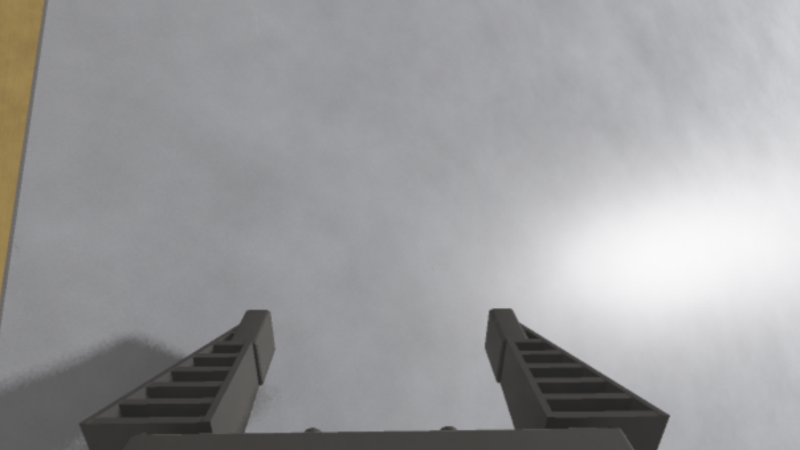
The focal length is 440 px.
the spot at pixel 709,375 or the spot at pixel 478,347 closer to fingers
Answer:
spot at pixel 478,347
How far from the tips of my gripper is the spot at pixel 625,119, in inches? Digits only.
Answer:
10.6
